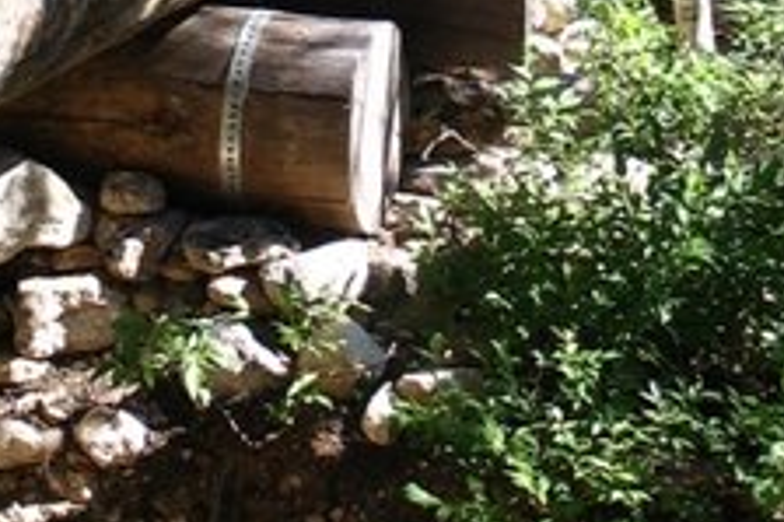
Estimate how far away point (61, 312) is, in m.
3.947
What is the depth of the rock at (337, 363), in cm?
373.4
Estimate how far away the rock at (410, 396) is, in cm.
361.9
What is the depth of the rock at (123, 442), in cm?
373.2
